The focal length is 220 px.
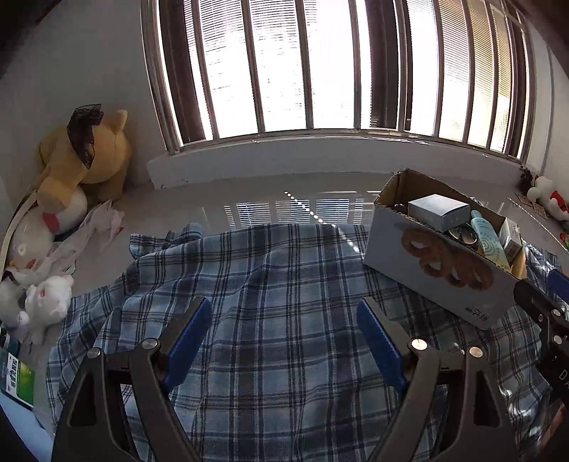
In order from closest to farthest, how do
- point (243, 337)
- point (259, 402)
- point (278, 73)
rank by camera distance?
1. point (259, 402)
2. point (243, 337)
3. point (278, 73)

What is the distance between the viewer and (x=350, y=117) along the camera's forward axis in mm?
453

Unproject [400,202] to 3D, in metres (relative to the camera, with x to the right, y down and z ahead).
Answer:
(0.181, -0.060, 0.304)

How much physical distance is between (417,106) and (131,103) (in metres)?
0.79

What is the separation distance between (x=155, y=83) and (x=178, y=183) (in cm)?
29.4

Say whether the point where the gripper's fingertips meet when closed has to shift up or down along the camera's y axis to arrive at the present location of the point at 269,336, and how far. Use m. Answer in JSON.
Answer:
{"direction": "down", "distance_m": 0.070}

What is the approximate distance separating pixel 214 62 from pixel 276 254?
47.1 centimetres

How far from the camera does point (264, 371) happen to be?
0.626 ft

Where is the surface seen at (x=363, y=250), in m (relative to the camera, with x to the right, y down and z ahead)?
(0.113, 0.015, 0.300)

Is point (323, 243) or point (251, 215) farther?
point (251, 215)

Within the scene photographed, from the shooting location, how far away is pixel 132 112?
426 mm

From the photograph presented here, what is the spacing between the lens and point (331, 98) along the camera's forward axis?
1.405 feet

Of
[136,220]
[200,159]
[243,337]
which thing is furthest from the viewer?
[200,159]

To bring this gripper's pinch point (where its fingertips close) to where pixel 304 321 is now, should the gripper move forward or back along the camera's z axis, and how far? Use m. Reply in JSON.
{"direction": "forward", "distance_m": 0.101}

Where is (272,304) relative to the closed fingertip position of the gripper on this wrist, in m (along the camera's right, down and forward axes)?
(-0.014, 0.041, 0.122)

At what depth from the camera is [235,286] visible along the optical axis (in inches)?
10.84

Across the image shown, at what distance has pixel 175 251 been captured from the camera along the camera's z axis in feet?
0.97

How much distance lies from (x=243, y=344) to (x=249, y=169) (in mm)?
413

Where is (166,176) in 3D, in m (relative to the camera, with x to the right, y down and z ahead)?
(-0.327, -0.178, 0.525)

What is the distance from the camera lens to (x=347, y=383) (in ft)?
0.56

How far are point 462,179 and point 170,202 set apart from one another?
0.80 meters

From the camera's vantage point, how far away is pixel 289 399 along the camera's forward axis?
0.549 ft

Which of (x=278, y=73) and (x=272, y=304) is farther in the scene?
(x=278, y=73)

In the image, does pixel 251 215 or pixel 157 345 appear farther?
pixel 251 215

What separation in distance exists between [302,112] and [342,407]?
21.72 inches

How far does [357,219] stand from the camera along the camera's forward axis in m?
0.36

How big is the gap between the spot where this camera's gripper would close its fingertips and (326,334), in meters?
0.12
